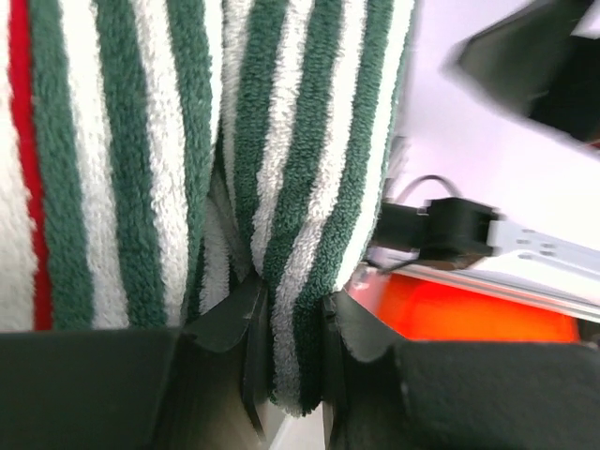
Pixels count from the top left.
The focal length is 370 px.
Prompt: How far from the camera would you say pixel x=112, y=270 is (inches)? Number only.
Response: 3.9

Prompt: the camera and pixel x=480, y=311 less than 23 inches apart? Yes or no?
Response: No.

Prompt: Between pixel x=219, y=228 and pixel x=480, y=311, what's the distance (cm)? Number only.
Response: 76.4

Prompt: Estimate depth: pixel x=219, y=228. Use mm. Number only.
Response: 118

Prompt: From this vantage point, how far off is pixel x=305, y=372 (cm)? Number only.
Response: 10.8

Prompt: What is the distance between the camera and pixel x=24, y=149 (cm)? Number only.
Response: 8.6

